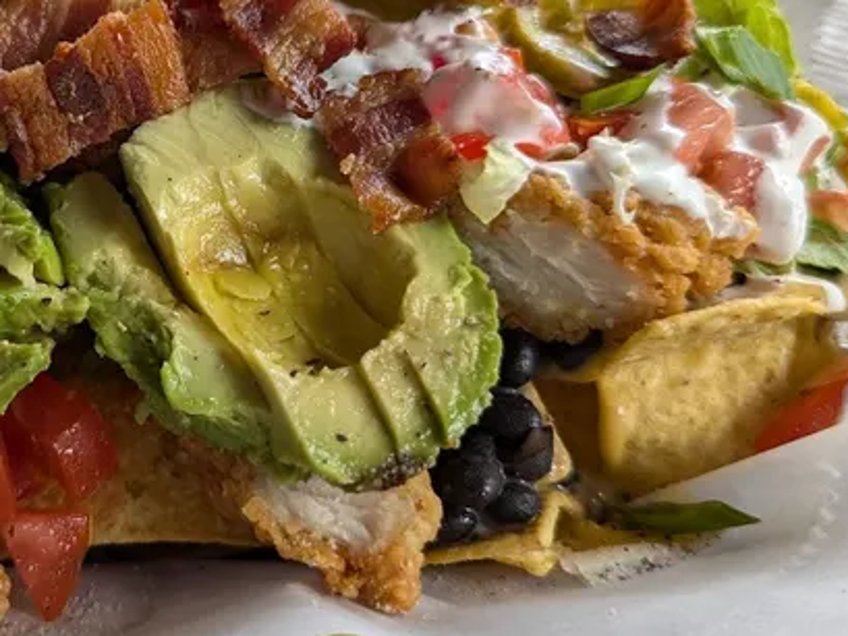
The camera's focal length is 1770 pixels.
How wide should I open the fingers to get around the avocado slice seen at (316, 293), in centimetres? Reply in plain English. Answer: Something like 4.5 cm.
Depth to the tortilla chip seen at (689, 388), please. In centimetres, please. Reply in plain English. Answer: Maybe 34.6 cm.
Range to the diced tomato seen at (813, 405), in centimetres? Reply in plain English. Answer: 34.6 cm or so.
